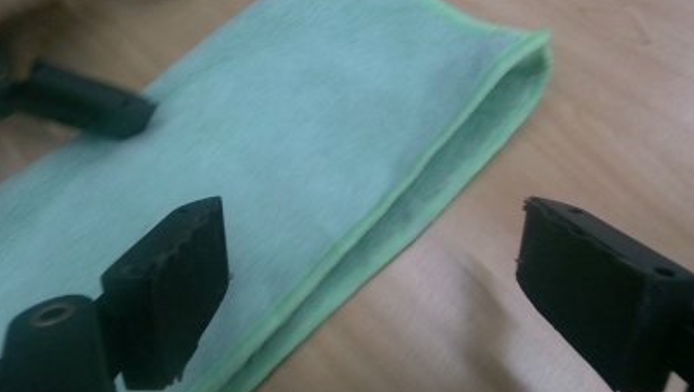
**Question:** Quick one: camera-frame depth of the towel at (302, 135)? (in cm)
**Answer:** 14.8

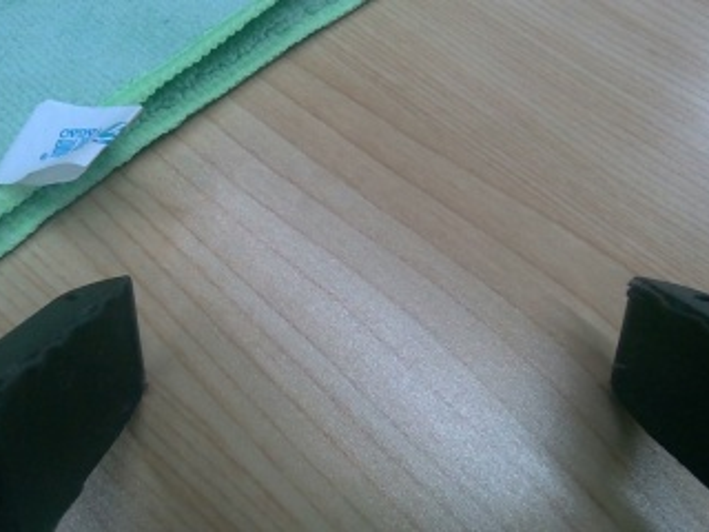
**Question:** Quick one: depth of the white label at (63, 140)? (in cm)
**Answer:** 10.0

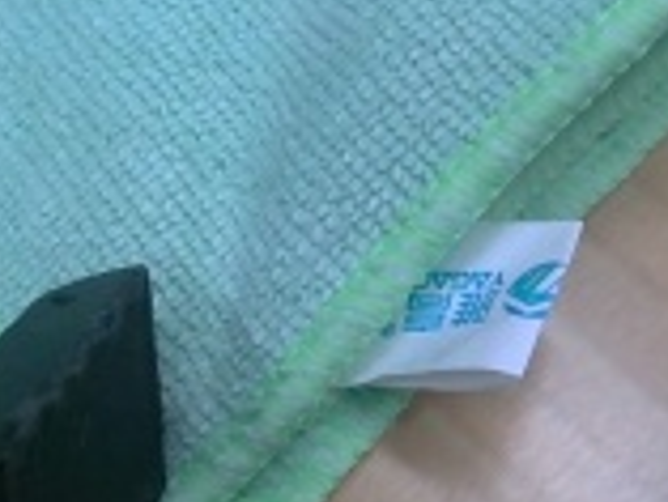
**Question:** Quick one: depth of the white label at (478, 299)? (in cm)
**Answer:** 8.8

